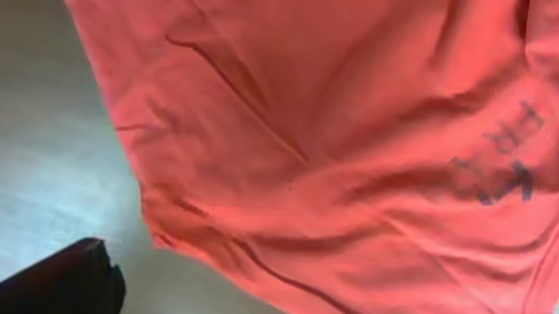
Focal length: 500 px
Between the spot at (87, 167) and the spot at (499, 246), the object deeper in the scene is the spot at (87, 167).
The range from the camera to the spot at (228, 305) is 17.4 inches.
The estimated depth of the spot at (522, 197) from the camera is 12.8 inches.
